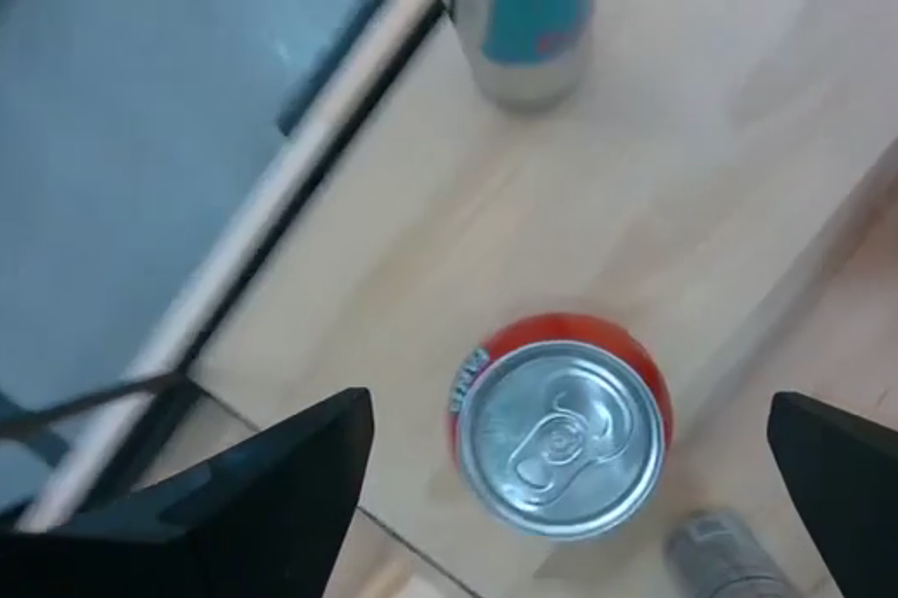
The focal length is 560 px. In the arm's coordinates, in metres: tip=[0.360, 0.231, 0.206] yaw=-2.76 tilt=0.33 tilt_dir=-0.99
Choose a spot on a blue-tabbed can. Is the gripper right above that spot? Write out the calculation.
Blue-tabbed can: pixel (523, 35)
Spot straight below the gripper: (571, 384)
Offset right in the image ≈ -0.013 m
Offset up in the image ≈ 0.103 m
Image right, in the arm's axes = (cos(yaw), sin(yaw)) = (cos(-2.76), sin(-2.76)) = (-0.928, -0.372)
Image up, in the arm's axes = (-sin(yaw), cos(yaw)) = (0.372, -0.928)
Move = offset right * image right + offset up * image up = -0.013 * (-0.928, -0.372) + 0.103 * (0.372, -0.928) = (0.050, -0.091) m
Target = tip + move = (0.360, 0.231) + (0.050, -0.091) = (0.410, 0.140) m
Distance to move = sqrt(0.050^2 + (-0.091)^2) = 0.104 m
Lined up (within 0.02 m)? 0.104 >= 0.02, so no
